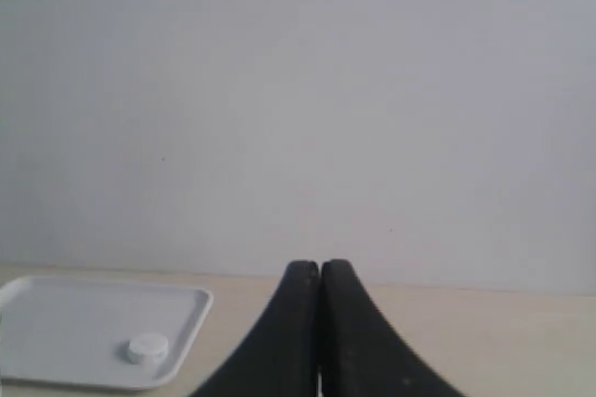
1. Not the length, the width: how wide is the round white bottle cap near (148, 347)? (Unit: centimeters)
about 4.0 cm
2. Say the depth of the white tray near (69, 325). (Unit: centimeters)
about 61.3 cm
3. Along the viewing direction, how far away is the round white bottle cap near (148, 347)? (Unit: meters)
about 0.572 m
